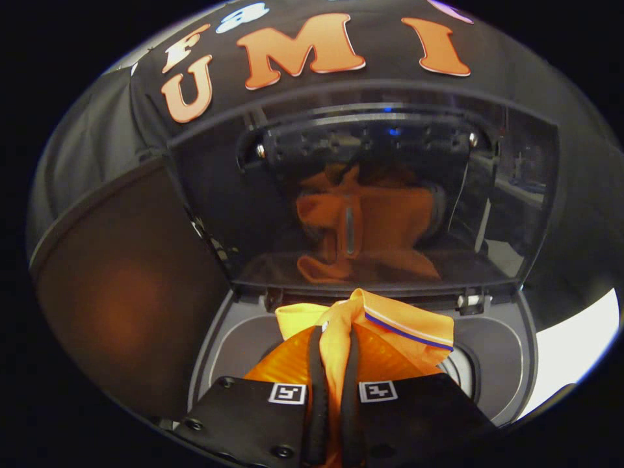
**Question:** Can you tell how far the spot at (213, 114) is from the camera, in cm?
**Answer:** roughly 58.5 cm

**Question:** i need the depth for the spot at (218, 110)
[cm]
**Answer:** roughly 57.3 cm

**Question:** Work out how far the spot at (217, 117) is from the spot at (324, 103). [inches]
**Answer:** roughly 15.8 in

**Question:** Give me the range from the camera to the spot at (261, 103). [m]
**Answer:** roughly 0.540 m

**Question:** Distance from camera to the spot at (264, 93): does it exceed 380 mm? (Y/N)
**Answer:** Y

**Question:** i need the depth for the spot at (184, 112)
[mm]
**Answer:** roughly 582 mm

